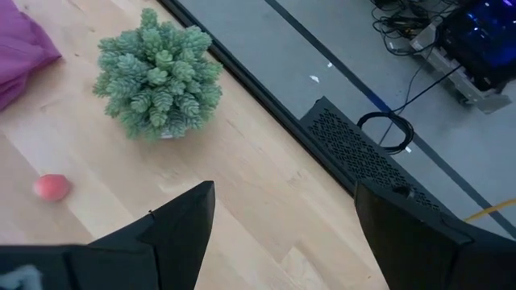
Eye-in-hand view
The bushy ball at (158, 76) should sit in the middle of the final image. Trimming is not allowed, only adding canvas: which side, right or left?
left
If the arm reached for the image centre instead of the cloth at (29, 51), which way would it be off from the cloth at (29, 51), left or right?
right
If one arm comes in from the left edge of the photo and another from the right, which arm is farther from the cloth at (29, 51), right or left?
right
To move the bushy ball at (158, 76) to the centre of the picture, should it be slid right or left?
right
